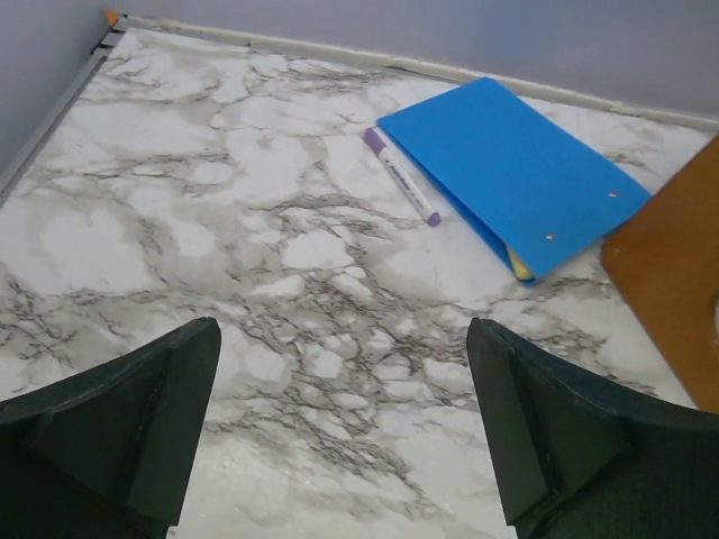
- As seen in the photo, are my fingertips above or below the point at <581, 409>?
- above
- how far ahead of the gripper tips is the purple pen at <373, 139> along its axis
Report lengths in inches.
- 11.7 in
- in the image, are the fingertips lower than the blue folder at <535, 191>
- yes
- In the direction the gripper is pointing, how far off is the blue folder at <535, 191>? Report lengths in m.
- 0.237 m
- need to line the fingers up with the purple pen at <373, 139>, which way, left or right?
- right
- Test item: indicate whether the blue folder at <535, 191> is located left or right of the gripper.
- right
